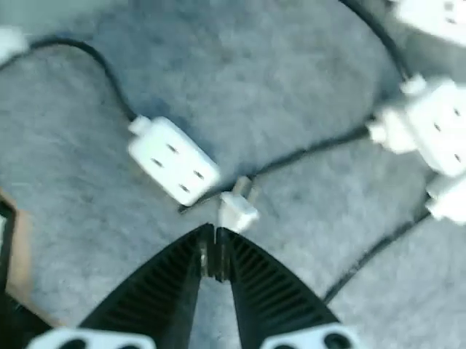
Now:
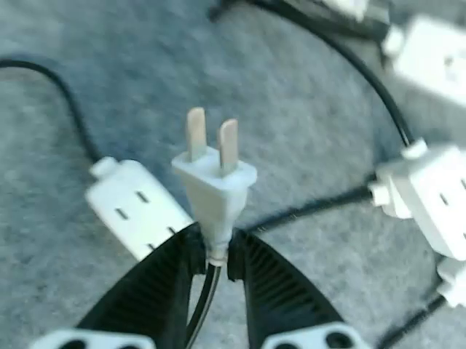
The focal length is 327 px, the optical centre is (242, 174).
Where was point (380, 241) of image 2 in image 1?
[378, 169]
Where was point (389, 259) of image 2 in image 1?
[385, 183]
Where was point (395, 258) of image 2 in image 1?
[390, 182]
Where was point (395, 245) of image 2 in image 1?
[391, 170]
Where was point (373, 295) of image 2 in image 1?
[371, 213]
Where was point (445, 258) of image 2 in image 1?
[437, 179]
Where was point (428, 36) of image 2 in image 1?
out of view
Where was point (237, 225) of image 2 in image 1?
[250, 165]
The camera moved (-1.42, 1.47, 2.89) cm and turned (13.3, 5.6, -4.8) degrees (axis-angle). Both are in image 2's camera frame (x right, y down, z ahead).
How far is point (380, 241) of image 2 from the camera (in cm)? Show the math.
In image 1: (378, 169)
Lens distortion: small
With the camera's turn undone = (378, 169) rotated by (-13.3, -5.6, 4.8) degrees = (342, 255)
Parallax in x = 342 − 380 = -38 px
Pixels from centre = 342 − 242 = 100 px
Depth = (focal length × move right − pixels from centre × move ahead) / parallax = (327 × (-1.42) − 100 × 2.89) / (-38) = (-464.34 − 289) / (-38) = -753.34 / (-38) = 19.8 cm
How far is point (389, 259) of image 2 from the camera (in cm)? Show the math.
In image 1: (385, 183)
Lens distortion: small
With the camera's turn undone = (385, 183) rotated by (-13.3, -5.6, 4.8) degrees = (348, 270)
Parallax in x = 348 − 389 = -41 px
Pixels from centre = 348 − 242 = 106 px
Depth = (focal length × move right − pixels from centre × move ahead) / parallax = (327 × (-1.42) − 106 × 2.89) / (-41) = (-464.34 − 306.34) / (-41) = -770.68 / (-41) = 18.8 cm
